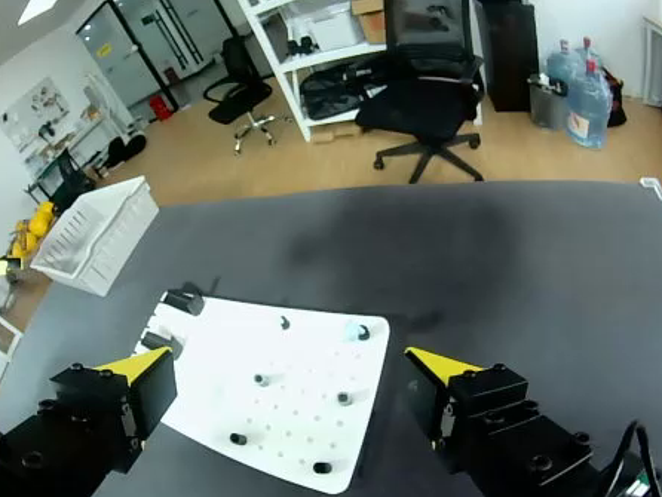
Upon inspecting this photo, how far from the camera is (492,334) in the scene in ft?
0.778

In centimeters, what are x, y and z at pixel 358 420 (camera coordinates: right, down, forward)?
(2.4, 13.5, 22.1)

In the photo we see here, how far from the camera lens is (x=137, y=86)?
3.535 metres

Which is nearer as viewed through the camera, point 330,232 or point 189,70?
point 330,232

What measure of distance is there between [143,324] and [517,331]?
1.456 ft

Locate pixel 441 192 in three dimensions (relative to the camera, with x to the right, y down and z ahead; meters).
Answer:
(0.135, -0.067, 0.360)

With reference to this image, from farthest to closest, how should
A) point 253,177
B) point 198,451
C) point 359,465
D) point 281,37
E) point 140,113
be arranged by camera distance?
point 140,113 > point 281,37 > point 253,177 > point 198,451 > point 359,465

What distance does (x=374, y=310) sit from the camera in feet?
0.950

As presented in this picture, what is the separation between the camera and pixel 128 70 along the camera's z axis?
332.3 centimetres

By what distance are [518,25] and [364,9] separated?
89.8cm

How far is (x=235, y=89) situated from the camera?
2165mm

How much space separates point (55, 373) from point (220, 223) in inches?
16.18

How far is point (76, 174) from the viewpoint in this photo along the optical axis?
2160 millimetres

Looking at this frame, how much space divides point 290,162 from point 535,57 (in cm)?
171.8

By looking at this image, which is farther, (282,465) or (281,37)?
(281,37)

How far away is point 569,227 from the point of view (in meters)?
0.270

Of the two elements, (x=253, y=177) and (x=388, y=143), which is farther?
(x=253, y=177)

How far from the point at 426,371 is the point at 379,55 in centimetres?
176.3

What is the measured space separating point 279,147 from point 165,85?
291.6 cm

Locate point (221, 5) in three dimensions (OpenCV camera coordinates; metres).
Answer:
(-1.192, -2.873, 2.702)

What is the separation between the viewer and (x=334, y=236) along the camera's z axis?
0.368 meters

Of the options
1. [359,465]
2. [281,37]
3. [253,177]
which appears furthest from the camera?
[281,37]

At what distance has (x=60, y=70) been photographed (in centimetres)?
263.4
